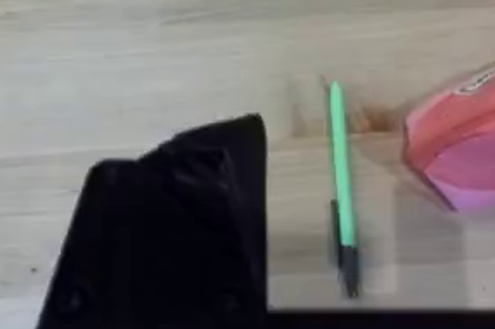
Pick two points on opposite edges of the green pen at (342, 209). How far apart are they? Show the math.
True size: about 14.4 cm
Edges: (331, 84), (350, 296)
Apparent size = sqrt((350 - 331)^2 + (296 - 84)^2) = 213 px
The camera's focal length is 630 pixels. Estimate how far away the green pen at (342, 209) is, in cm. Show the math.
Depth = focal length * true size / apparent size = 630 * 14.4 / 213 = 42.6 cm
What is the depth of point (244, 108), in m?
0.45
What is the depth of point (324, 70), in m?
0.46
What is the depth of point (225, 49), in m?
0.46
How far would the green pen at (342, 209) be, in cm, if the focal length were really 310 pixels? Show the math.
Depth = focal length * true size / apparent size = 310 * 14.4 / 213 = 21.0 cm
